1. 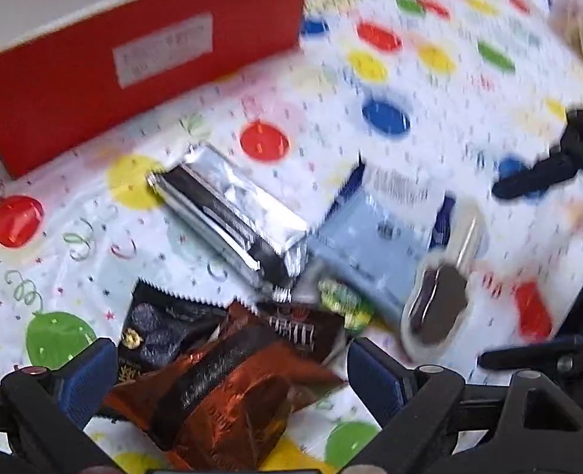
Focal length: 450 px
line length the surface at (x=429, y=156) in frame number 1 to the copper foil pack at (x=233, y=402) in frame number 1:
25.8 cm.
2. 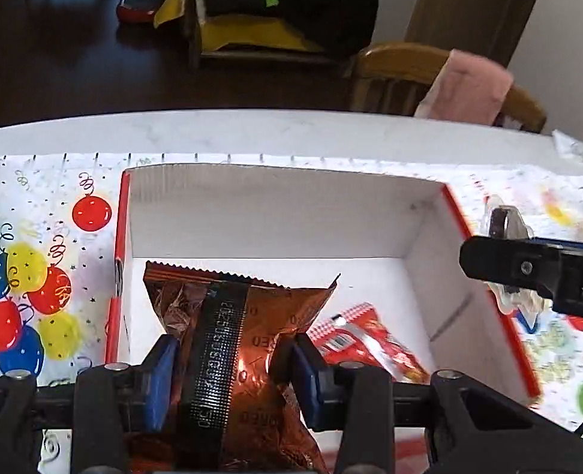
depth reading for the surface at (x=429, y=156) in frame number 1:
34.8 cm.
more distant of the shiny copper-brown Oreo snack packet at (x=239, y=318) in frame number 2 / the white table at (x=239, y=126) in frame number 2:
The white table.
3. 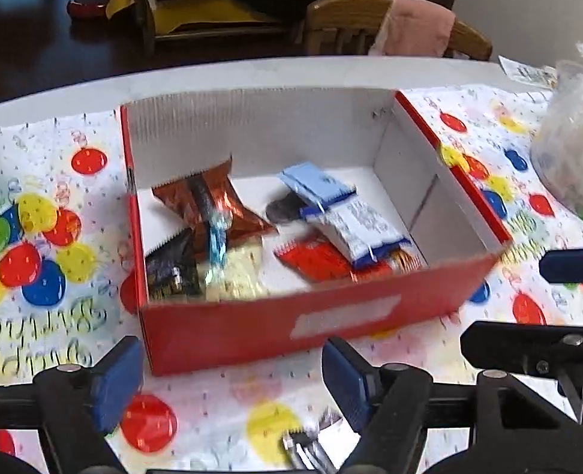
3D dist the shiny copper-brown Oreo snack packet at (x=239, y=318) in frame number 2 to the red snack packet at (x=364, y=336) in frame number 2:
24.1 cm.
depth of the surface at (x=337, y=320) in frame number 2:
38.3 cm.
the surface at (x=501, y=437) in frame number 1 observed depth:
7.0 cm.
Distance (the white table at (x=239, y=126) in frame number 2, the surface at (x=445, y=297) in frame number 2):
33.3 cm.
